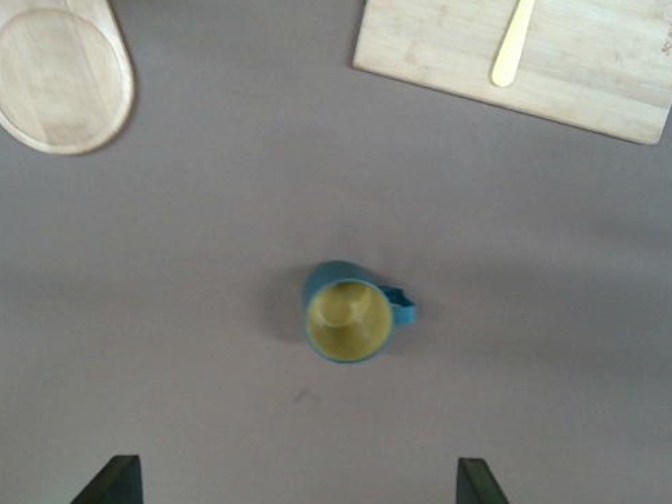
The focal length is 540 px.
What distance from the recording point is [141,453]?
0.590 metres

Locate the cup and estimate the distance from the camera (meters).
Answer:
[351, 318], 0.560 meters

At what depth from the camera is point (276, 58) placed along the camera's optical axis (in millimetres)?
530

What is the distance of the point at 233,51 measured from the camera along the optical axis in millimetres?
525

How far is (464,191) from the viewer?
1.874 ft

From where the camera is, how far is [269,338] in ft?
1.901

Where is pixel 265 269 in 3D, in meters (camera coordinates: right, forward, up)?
(-0.074, 0.566, -0.019)

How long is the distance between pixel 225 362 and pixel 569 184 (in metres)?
0.419

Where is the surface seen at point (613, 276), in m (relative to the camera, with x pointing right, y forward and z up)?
(0.315, 0.605, -0.029)

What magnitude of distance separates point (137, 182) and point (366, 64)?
25.3 centimetres

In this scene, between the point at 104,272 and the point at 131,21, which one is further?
the point at 104,272

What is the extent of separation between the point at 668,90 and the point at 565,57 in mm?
118

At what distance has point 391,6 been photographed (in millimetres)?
516

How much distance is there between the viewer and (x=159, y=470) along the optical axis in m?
0.596

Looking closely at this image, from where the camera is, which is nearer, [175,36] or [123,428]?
[175,36]

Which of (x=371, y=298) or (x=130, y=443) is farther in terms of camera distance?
(x=130, y=443)

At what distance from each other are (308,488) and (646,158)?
0.531m

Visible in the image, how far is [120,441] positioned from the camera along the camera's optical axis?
0.585 m
